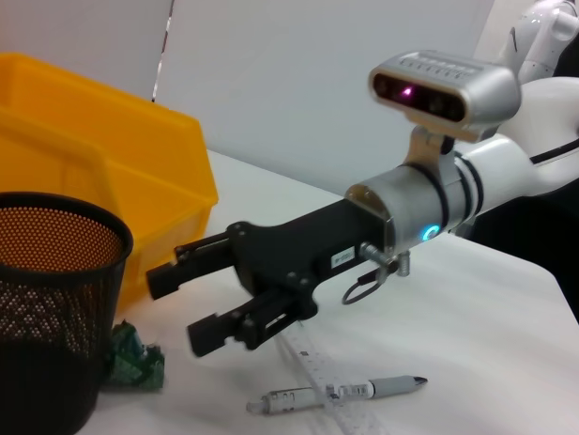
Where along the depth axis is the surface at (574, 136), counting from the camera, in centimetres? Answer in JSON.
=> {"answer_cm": 38.5}
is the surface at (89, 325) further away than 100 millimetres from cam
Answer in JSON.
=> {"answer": true}
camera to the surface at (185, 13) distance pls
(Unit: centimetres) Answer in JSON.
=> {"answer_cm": 76.0}
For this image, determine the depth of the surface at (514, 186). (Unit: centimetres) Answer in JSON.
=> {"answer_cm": 37.4}
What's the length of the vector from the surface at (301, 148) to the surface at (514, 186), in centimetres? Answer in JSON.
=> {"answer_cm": 45.0}
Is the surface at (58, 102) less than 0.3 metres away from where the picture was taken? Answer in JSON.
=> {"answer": false}
